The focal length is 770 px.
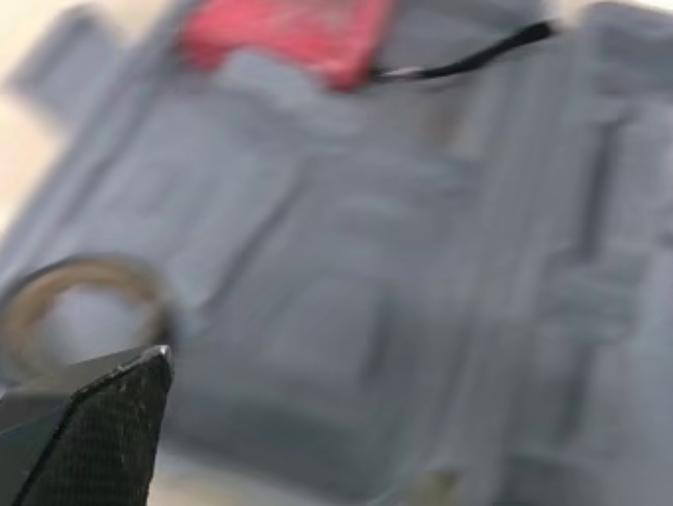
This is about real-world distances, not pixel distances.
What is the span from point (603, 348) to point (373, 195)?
0.079m

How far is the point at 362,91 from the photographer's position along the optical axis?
0.254 metres

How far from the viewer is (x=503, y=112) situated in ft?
0.798

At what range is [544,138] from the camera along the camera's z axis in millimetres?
232

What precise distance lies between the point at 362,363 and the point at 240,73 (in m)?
0.102

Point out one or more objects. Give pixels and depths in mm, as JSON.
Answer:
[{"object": "tape measure", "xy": [283, 12], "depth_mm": 254}]

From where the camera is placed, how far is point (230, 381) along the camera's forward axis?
0.626 ft

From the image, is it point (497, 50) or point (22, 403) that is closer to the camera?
point (22, 403)

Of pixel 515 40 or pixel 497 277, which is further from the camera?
pixel 515 40

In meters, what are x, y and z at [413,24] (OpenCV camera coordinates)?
(0.027, -0.080, 0.278)

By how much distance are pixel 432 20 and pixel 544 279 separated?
0.117 m

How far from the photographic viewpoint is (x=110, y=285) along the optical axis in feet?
0.666

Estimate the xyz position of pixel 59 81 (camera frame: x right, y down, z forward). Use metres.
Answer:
(-0.077, -0.048, 0.223)

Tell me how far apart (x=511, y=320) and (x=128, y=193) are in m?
0.114

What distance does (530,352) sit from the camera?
7.63 inches

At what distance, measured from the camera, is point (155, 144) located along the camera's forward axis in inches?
9.41

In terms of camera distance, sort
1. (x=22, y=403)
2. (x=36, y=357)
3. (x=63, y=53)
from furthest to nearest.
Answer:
(x=63, y=53), (x=36, y=357), (x=22, y=403)

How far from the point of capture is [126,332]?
196 mm
